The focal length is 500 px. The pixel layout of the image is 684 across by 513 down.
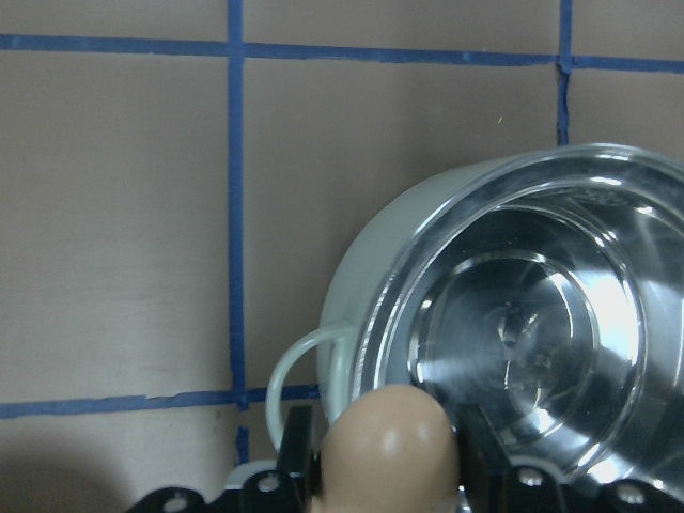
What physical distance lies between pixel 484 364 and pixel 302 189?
17.3cm

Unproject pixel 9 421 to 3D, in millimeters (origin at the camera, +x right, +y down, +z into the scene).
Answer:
(-222, 108, 326)

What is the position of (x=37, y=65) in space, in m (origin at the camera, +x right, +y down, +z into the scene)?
(-0.199, -0.125, 0.320)

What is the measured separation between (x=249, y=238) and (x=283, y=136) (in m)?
0.07

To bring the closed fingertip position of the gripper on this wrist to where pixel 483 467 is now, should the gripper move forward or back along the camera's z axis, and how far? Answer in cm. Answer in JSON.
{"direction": "back", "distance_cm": 3.8}

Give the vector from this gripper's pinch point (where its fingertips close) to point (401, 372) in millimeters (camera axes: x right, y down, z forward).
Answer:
(24, 16, 159)

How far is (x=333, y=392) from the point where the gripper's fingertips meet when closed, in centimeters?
8.0

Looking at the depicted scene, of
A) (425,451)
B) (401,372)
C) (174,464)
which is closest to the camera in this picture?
(425,451)

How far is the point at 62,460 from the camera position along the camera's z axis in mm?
332

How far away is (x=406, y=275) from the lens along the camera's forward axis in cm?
22.9

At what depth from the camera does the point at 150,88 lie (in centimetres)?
33.1

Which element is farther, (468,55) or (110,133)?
(468,55)

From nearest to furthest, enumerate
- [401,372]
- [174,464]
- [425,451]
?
[425,451] → [401,372] → [174,464]

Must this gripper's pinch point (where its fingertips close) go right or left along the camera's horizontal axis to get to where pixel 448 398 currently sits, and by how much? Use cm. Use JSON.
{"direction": "right", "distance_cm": 5.6}

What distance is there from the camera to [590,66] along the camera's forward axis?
0.38 meters

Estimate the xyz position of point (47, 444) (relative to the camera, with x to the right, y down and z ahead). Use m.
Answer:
(-0.199, 0.124, 0.330)

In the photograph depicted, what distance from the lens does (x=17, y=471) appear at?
328 mm

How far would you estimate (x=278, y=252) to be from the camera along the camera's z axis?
1.140 ft

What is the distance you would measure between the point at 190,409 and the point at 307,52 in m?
0.26

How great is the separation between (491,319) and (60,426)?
0.30 meters

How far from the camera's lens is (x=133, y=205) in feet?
1.09

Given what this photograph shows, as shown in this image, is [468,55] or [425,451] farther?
[468,55]

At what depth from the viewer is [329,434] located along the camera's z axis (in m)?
0.14

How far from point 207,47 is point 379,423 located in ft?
0.96

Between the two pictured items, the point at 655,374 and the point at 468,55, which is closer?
the point at 655,374

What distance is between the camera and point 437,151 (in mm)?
361

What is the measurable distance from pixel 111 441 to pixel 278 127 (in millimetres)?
243
